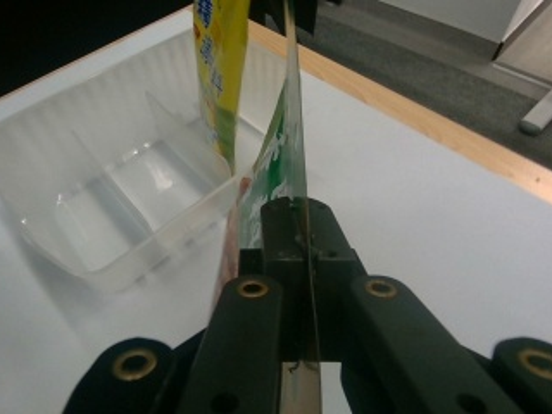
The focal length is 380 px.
Query: Can you tell if the spot at (x=128, y=99) is closer to the camera than the spot at (x=483, y=107)? Write 1 for yes and 0 for no.
Result: 1
Query: The spot at (x=304, y=118) — depth? Tell me briefly.
Result: About 409 mm.
Query: what depth is the spot at (x=23, y=64) at
Tell me briefly.
Result: About 943 mm from the camera.
